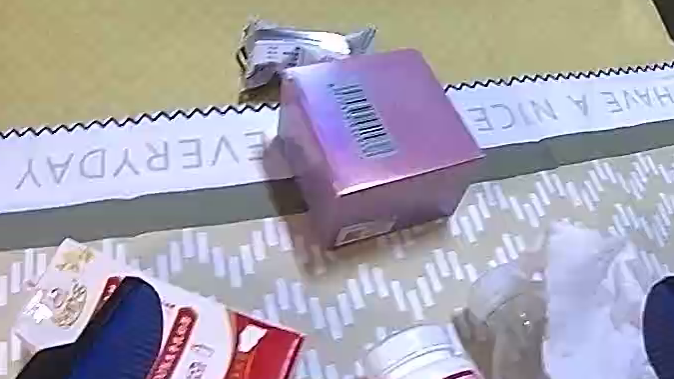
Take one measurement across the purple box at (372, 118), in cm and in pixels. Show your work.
Real size ≈ 8.9 cm
Endpoints: (355, 56), (403, 227)
Apparent size = sqrt((403 - 355)^2 + (227 - 56)^2) = 178 px
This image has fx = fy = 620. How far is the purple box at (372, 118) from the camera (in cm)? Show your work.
Distance from the camera = focal length * real size / apparent size = 620 * 8.9 / 178 = 31.0 cm
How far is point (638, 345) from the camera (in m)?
0.241
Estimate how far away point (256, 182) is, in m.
0.317
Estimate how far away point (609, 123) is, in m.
0.411
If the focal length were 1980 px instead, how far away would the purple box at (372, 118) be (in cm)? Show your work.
Distance from the camera = focal length * real size / apparent size = 1980 * 8.9 / 178 = 99.0 cm
